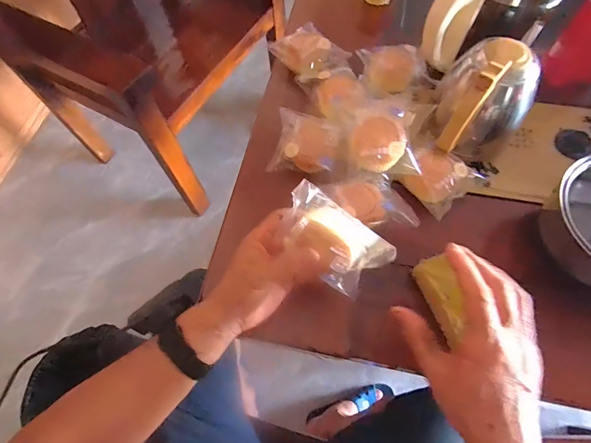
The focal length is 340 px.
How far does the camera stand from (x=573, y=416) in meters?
0.91

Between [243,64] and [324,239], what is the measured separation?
131.0 centimetres

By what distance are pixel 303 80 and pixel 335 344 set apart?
40.4cm

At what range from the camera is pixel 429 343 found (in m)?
0.31

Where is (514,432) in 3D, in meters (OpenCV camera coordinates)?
(0.169, 0.163, 0.266)

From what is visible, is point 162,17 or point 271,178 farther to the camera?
point 162,17

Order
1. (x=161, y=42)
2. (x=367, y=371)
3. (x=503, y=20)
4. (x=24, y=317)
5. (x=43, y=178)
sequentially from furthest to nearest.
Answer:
(x=43, y=178), (x=161, y=42), (x=24, y=317), (x=367, y=371), (x=503, y=20)

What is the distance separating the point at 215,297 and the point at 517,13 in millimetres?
565

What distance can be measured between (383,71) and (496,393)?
46.6 cm

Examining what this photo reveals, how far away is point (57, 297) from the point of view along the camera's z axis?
3.648ft

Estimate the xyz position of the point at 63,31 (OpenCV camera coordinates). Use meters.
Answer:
(-0.693, -0.568, 1.029)

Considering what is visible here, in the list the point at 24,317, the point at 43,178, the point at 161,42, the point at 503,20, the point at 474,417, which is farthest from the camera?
the point at 43,178

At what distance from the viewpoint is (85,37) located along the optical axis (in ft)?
3.53

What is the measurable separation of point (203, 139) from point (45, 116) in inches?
24.40

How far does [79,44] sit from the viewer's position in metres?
1.08

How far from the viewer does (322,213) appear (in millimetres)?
365

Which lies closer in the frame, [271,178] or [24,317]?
[271,178]

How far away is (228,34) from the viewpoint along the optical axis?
105.8 centimetres

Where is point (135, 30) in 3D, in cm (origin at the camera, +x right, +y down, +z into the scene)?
(-53.5, -64.0, 115.2)

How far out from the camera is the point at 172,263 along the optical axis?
1242 mm

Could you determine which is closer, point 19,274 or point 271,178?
point 271,178

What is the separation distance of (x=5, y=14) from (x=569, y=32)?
4.118ft

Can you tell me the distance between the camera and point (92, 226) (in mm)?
1213
